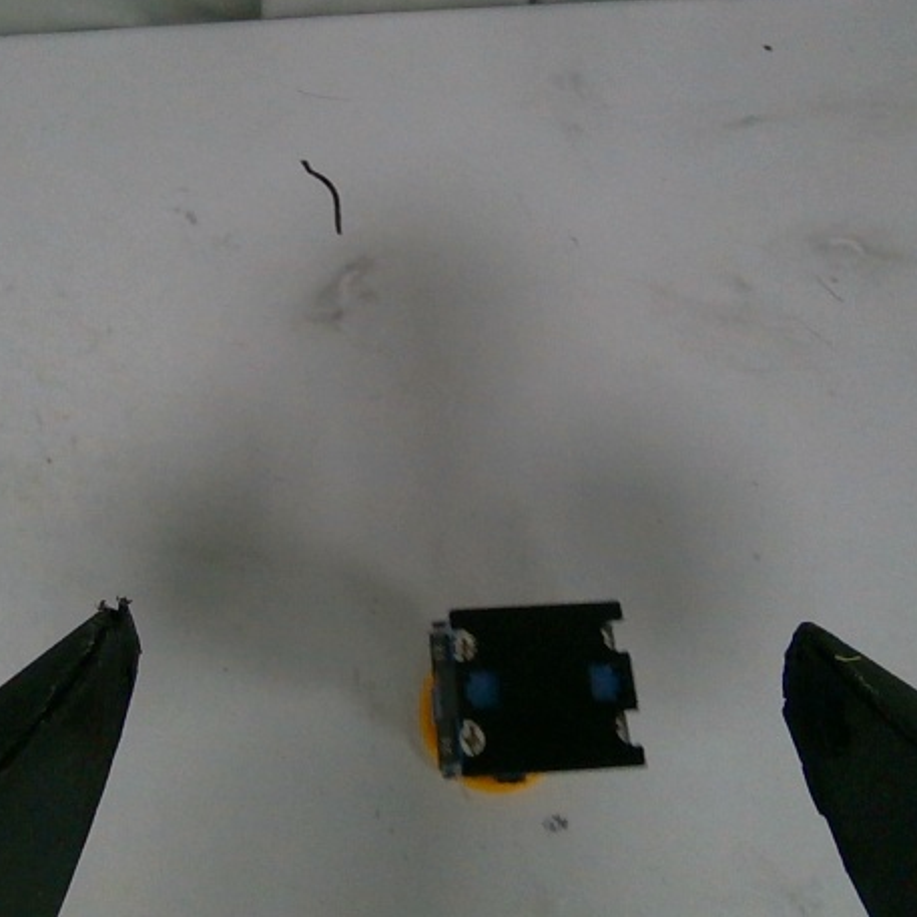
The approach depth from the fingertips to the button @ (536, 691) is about 2.3 centimeters.
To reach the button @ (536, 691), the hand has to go right.
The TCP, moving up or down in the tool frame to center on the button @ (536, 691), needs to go 3.8 centimeters down.
